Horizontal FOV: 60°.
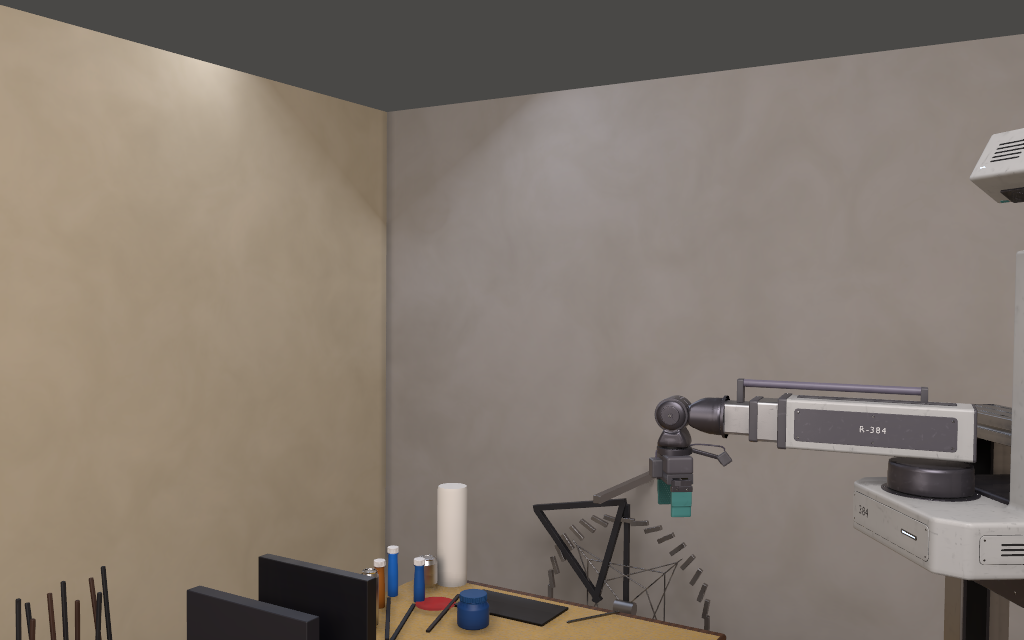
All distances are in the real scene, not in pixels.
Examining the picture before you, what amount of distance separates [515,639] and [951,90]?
242.2 cm

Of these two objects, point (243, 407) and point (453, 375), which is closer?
point (243, 407)

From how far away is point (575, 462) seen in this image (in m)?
3.997

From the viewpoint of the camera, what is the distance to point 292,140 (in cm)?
394.8

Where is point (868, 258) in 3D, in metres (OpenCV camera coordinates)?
(1.334, -0.230, 3.342)

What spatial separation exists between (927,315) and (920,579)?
96.9 centimetres

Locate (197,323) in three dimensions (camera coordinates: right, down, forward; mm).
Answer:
(-1244, 14, 3531)

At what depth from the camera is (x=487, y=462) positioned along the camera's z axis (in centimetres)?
423.9

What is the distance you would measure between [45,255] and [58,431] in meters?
0.599

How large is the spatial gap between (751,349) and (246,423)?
2110 millimetres

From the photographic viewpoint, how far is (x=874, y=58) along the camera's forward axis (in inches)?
130.49

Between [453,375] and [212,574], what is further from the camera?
[453,375]

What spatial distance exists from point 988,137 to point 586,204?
1572mm

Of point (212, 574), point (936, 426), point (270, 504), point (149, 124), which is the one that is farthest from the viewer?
point (270, 504)

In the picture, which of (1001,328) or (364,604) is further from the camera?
(1001,328)

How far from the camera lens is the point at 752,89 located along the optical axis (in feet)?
11.648

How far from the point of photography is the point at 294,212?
396.9 centimetres

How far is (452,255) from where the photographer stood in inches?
169.90

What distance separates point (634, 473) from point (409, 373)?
1.272 meters

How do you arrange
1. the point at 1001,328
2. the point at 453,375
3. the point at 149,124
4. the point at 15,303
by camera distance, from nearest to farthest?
1. the point at 15,303
2. the point at 1001,328
3. the point at 149,124
4. the point at 453,375

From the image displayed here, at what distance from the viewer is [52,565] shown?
303.7cm

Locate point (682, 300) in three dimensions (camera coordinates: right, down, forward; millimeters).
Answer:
(711, -81, 3721)

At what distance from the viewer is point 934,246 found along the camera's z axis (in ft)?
10.581
